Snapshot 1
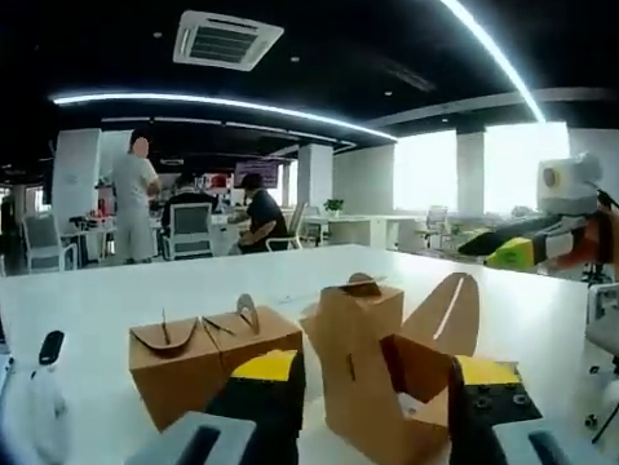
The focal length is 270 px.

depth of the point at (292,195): 240 inches.
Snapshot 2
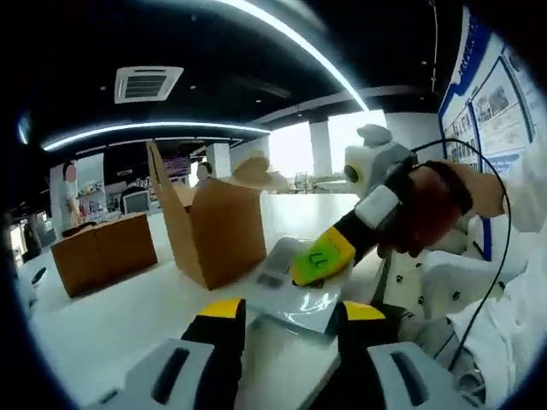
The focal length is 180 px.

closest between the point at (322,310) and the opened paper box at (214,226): The point at (322,310).
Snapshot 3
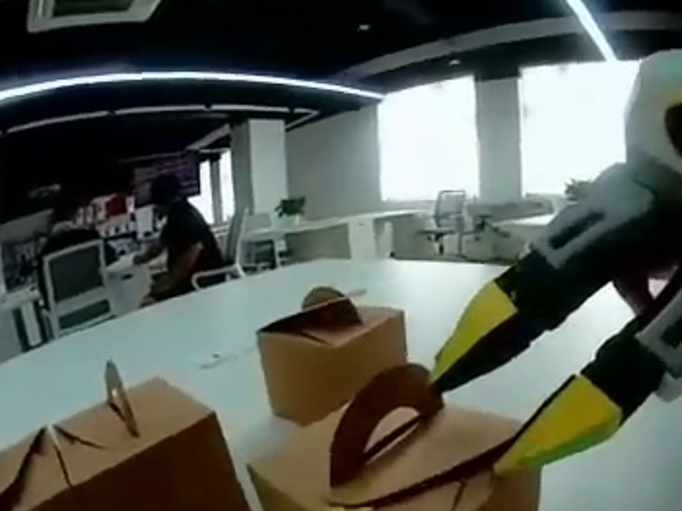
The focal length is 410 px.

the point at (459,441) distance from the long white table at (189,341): 23 inches.
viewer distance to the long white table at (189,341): 25 inches.
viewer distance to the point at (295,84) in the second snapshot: 108 inches.
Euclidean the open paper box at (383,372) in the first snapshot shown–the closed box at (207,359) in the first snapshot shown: 7 inches.
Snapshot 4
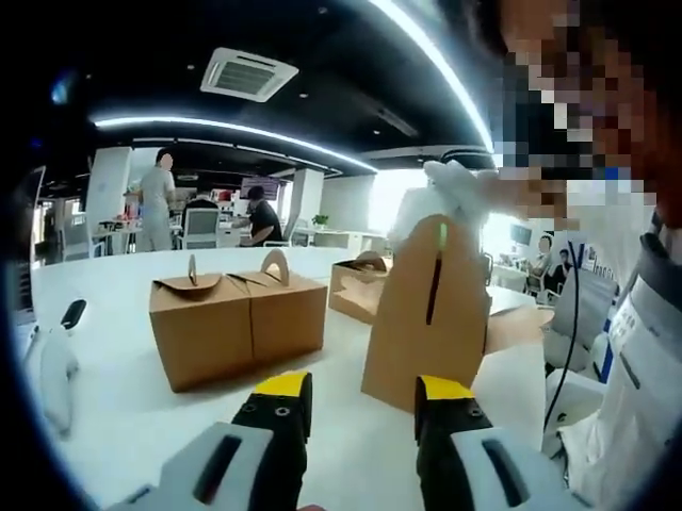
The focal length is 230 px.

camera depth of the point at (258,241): 87 inches.
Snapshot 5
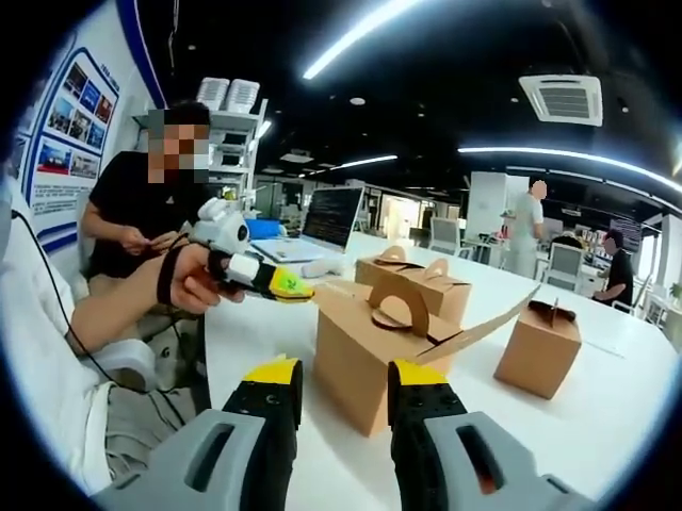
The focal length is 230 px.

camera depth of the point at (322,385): 8 inches.
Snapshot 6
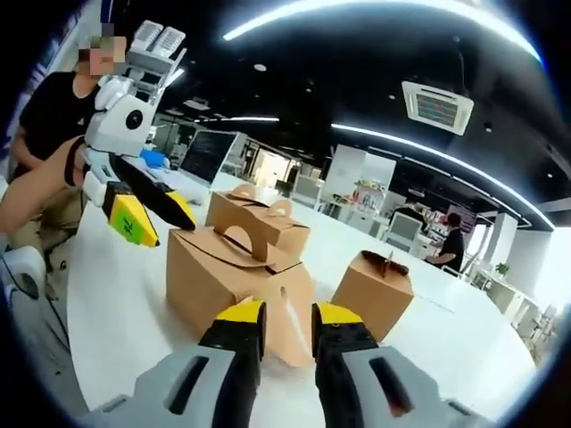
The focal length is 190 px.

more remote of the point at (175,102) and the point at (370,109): The point at (175,102).
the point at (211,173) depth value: 27 inches.
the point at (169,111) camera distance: 169 inches.
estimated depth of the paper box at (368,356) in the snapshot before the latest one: 6 inches.
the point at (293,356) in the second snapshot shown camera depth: 3 inches.
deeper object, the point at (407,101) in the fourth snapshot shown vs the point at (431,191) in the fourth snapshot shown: The point at (407,101) in the fourth snapshot shown.
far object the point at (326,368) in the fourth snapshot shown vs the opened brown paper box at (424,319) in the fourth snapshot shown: The point at (326,368) in the fourth snapshot shown.
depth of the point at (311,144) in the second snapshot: 181 inches.
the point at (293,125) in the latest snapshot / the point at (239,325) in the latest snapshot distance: 212 inches.
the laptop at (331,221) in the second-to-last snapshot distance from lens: 34 inches.
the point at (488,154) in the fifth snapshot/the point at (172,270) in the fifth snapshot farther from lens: The point at (488,154) in the fifth snapshot.
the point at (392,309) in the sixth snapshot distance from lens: 7 inches.
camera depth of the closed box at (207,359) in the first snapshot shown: 9 inches.
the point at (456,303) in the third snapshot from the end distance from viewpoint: 6 inches.
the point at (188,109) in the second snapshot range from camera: 109 inches.
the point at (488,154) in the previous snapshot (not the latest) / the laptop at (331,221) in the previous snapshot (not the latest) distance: 171 inches.
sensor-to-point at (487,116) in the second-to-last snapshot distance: 87 inches.
